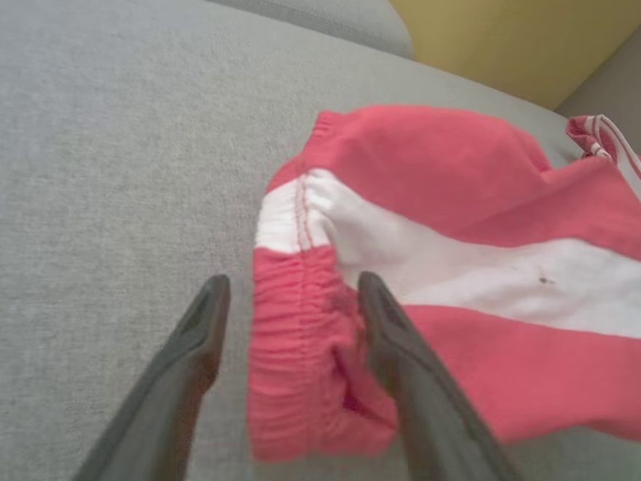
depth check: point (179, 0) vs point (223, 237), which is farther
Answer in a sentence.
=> Comparing how far point (179, 0) and point (223, 237) are from the camera, the farther is point (179, 0).
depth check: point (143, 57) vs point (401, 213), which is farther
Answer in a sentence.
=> Comparing how far point (143, 57) and point (401, 213) are from the camera, the farther is point (143, 57).
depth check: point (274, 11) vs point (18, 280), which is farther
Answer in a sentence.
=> Comparing how far point (274, 11) and point (18, 280) are from the camera, the farther is point (274, 11).
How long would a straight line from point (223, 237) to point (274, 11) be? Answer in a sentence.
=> As the crow flies, point (223, 237) to point (274, 11) is 46.5 cm.
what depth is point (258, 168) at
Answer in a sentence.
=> Point (258, 168) lies at roughly 19.4 cm from the camera.
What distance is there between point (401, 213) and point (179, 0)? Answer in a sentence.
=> The actual distance between point (401, 213) and point (179, 0) is close to 29.5 cm.
